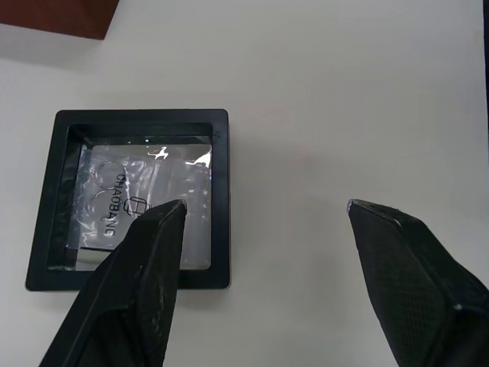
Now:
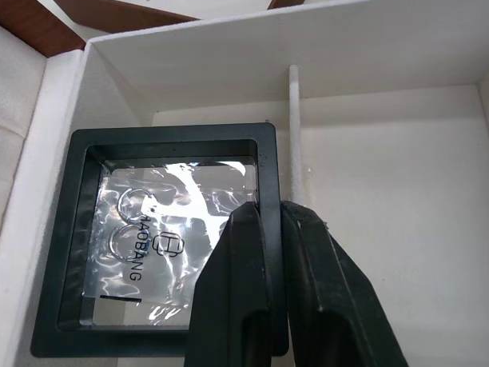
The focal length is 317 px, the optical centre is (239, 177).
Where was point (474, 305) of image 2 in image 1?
out of view
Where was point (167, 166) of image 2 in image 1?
moved
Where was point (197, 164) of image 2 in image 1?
moved
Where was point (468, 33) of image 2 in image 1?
out of view
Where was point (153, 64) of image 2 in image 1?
out of view
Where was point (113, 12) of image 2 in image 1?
out of view
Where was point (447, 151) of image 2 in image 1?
out of view
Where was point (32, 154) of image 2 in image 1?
out of view
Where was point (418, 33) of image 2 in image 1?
out of view
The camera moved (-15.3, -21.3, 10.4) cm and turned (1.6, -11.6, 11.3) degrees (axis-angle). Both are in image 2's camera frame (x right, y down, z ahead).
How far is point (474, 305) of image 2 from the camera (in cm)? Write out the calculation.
Same point in image 1: out of view, so can't triangulate
Depth ~ 11.3 cm
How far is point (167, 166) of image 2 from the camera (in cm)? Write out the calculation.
Same point in image 1: it moved, so can't triangulate
Depth ~ 10.8 cm
